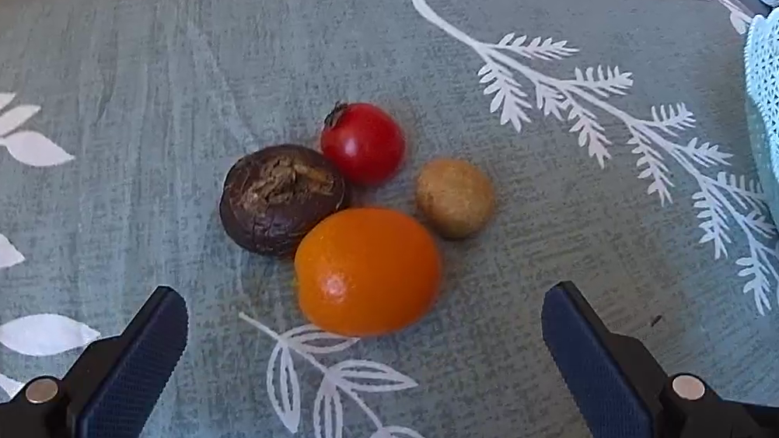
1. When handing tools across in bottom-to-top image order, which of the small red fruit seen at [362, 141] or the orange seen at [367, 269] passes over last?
the small red fruit
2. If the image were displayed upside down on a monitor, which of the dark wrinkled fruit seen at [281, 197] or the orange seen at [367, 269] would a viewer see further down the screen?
the dark wrinkled fruit
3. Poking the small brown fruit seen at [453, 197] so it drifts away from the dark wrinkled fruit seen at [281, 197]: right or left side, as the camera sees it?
left
